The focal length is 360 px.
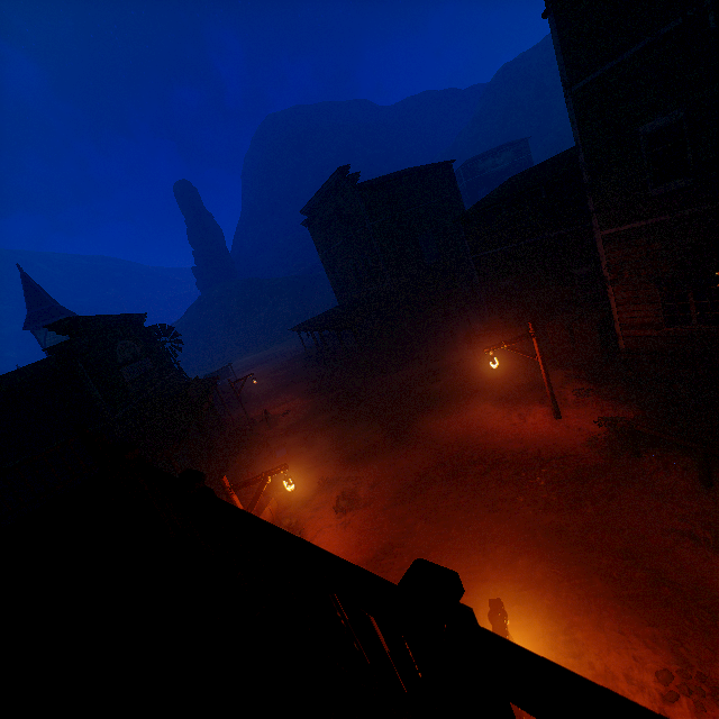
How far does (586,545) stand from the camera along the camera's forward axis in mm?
7316

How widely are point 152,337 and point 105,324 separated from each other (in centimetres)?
622

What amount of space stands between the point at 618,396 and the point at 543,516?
5710 millimetres

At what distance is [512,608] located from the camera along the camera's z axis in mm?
6711

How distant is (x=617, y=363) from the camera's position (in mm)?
13164

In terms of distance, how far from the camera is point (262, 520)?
1.84 meters

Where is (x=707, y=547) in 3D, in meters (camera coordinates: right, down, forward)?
(6.20, 3.36, 6.41)

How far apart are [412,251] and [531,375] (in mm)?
13133

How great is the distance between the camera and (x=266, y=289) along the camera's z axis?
6969 cm

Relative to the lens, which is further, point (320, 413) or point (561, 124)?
point (561, 124)

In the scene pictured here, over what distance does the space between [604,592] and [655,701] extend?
5.28ft

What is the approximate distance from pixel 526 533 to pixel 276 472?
595 cm

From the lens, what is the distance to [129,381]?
52.3 ft

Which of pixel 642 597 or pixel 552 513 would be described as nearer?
pixel 642 597

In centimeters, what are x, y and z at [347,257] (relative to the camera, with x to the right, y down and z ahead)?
(-91, -787, 2781)

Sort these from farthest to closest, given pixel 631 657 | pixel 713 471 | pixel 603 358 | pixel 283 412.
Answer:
pixel 283 412 > pixel 603 358 > pixel 713 471 > pixel 631 657

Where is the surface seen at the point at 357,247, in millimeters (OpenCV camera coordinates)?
(-121, -8016, 25781)

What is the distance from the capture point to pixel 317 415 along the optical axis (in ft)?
67.7

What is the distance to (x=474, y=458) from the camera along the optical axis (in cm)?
1135

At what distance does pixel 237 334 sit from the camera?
2672 inches

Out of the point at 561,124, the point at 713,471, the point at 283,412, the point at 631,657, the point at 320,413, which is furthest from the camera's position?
the point at 561,124

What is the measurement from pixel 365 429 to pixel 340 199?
16643 mm

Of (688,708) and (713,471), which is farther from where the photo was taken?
(713,471)
